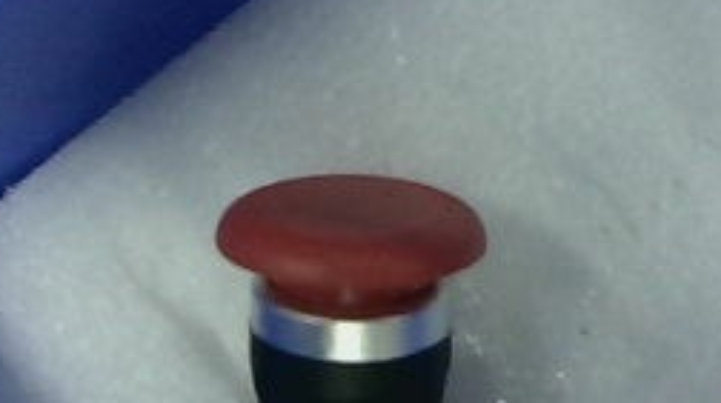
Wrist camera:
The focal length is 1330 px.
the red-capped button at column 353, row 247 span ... 1.4 in
